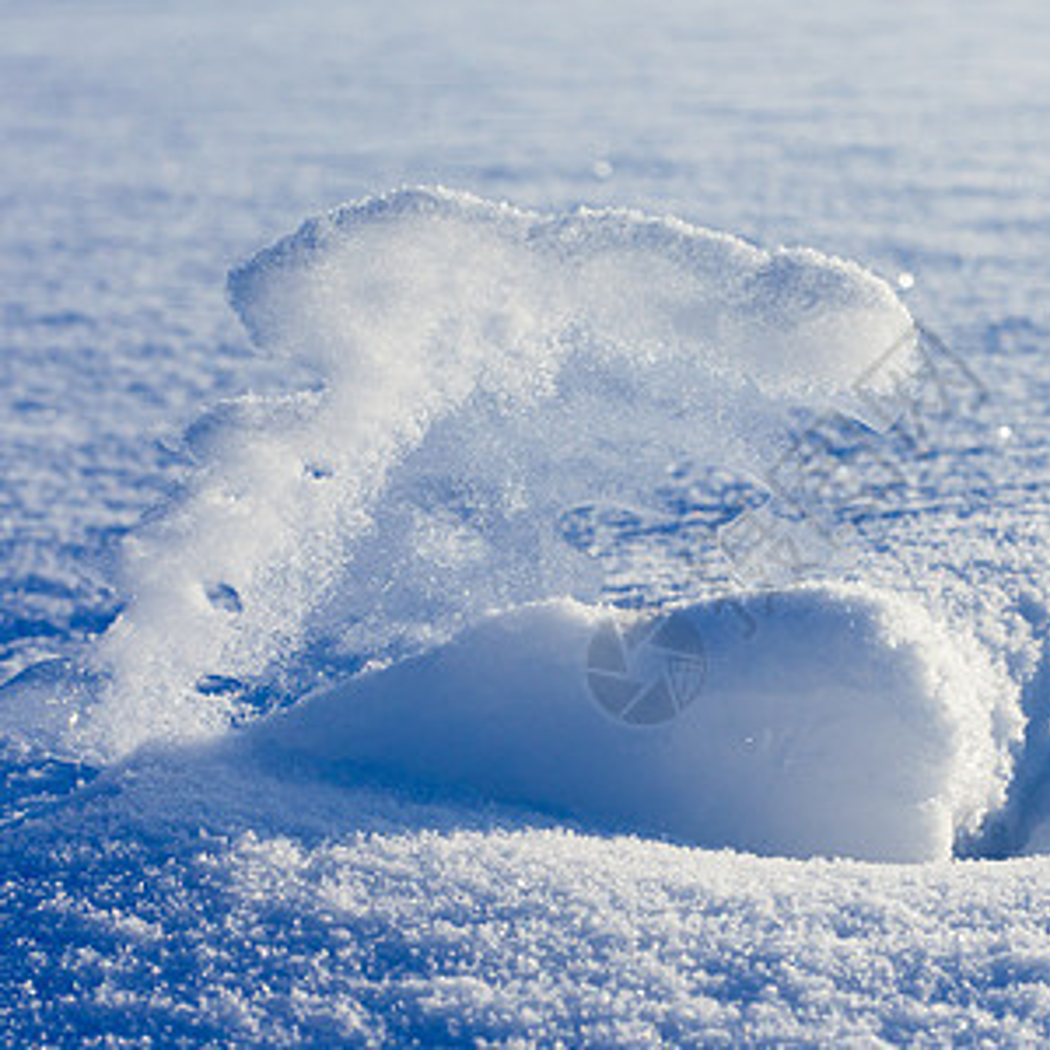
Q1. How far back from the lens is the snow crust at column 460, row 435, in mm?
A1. The snow crust at column 460, row 435 sits about 521mm away.

